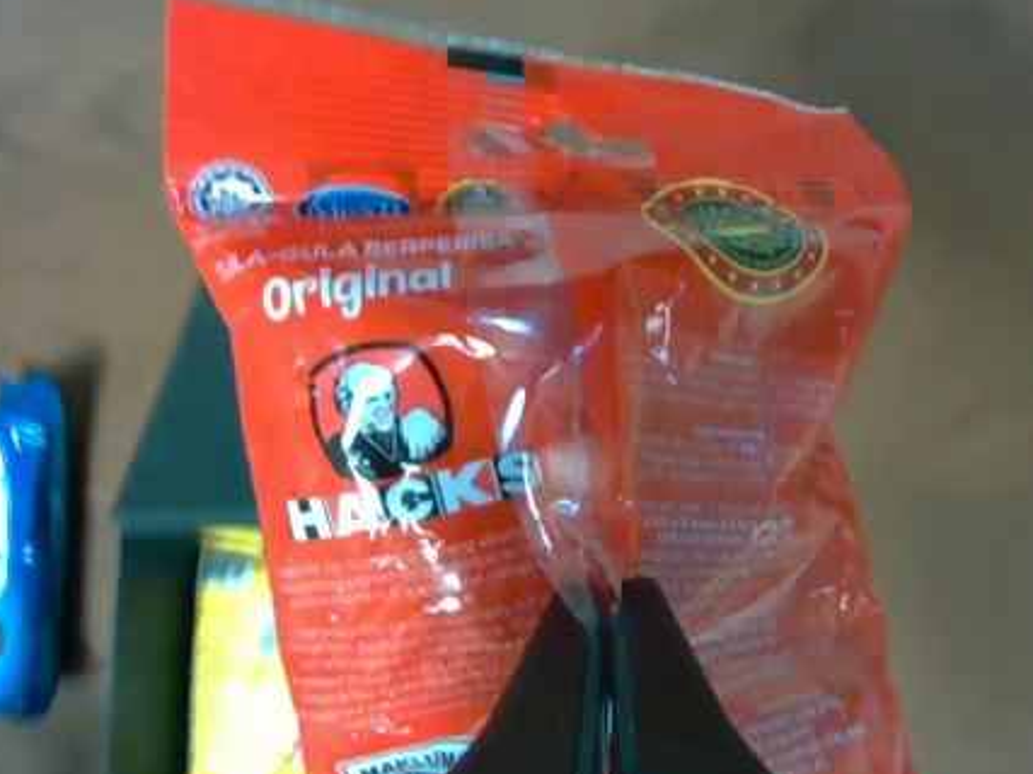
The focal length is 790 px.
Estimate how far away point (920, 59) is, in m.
0.456
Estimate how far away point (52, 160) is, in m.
0.490
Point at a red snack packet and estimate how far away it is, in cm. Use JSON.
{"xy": [545, 250], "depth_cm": 11.4}
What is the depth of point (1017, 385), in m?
0.425
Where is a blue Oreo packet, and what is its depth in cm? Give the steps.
Location: (13, 576)
Opposite edges: (6, 714), (25, 378)
Size in the image = sqrt((25 - 6)^2 + (714 - 378)^2) = 337 px
Real size ≈ 17.7 cm
Distance = focal length * real size / size in the image = 790 * 17.7 / 337 = 41.5 cm
